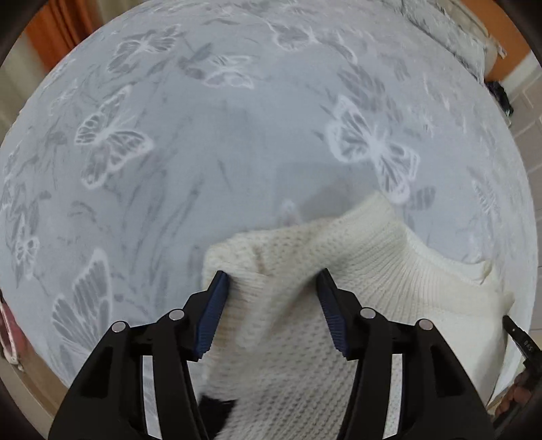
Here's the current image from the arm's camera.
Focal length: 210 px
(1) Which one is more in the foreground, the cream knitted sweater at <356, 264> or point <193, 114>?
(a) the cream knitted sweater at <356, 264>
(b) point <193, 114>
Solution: a
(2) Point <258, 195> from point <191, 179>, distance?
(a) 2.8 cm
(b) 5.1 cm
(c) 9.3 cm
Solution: b
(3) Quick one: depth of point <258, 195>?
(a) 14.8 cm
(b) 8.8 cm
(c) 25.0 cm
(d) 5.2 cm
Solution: a
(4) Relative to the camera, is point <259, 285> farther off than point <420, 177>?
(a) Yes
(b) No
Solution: b
